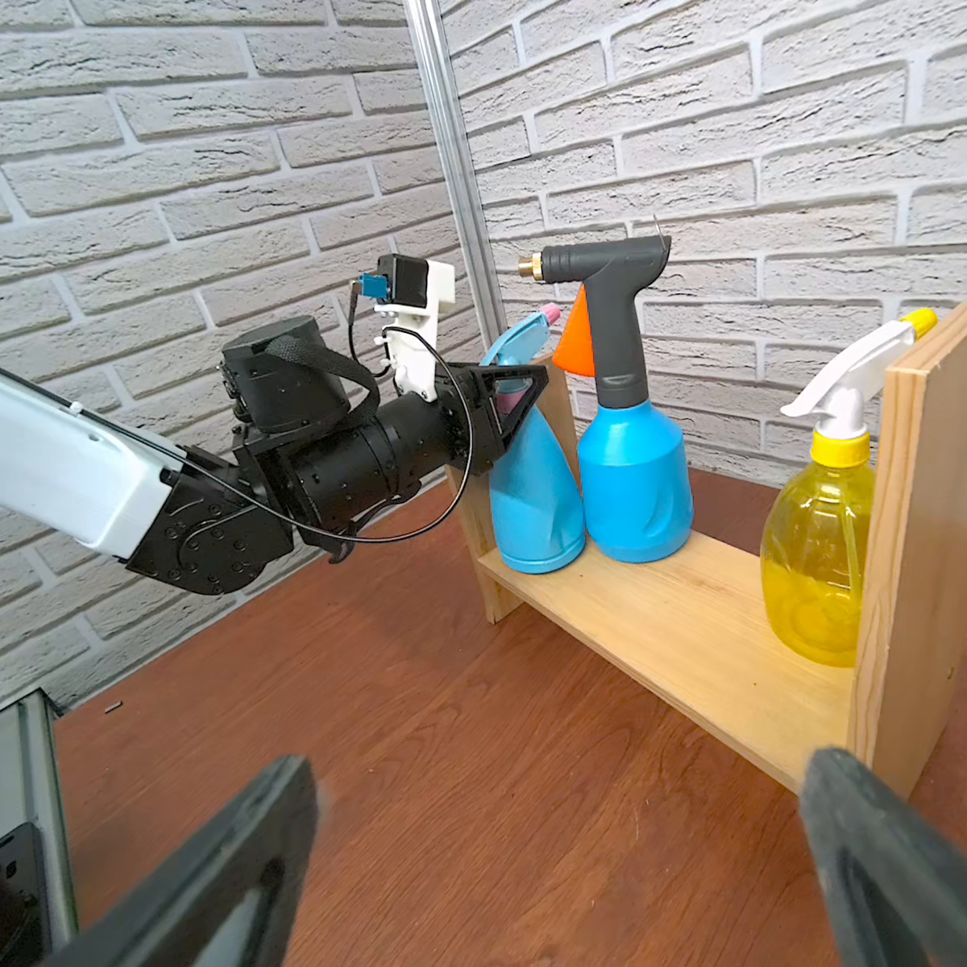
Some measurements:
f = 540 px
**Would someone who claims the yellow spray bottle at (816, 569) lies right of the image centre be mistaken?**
no

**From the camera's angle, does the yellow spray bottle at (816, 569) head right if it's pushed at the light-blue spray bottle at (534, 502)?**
no

